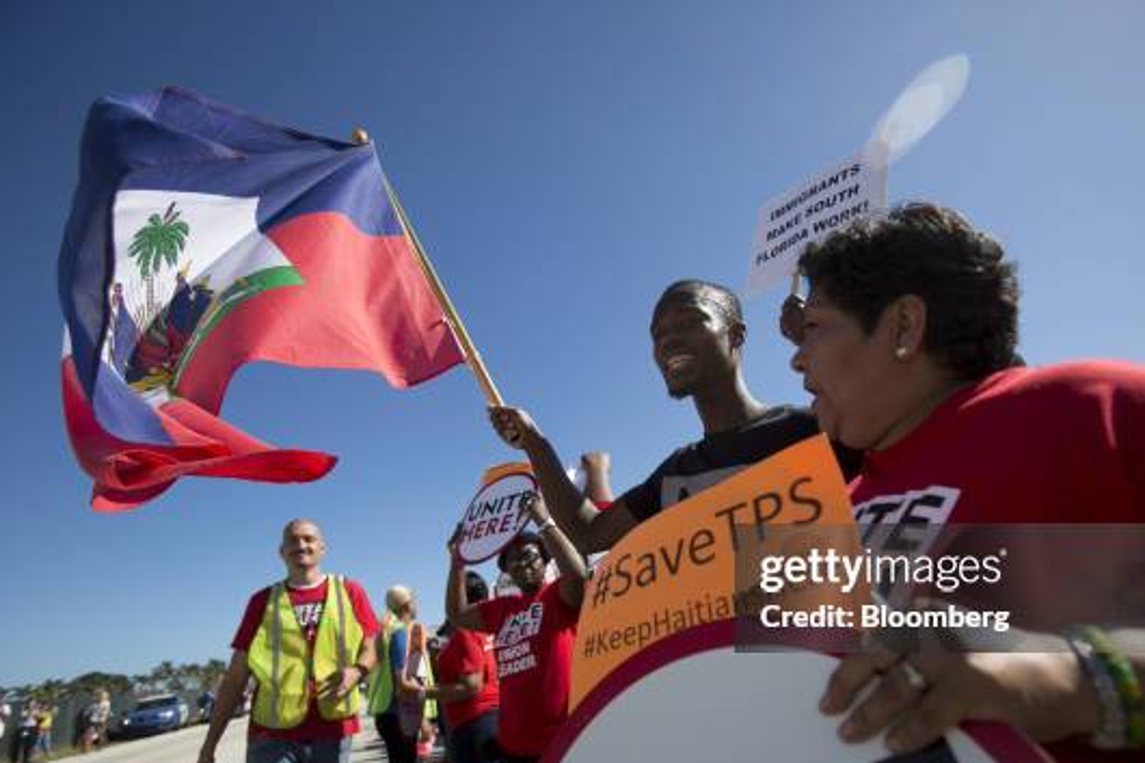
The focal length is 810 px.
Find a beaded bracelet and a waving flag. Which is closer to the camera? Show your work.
Beaded bracelet: at (1111, 690), depth ≈ 47.3 cm
Waving flag: at (223, 288), depth ≈ 189.0 cm
Compare the depths: 47.3 < 189.0
Closer: beaded bracelet
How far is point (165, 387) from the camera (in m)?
1.78
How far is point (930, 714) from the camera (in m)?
0.45
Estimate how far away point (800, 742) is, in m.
0.50
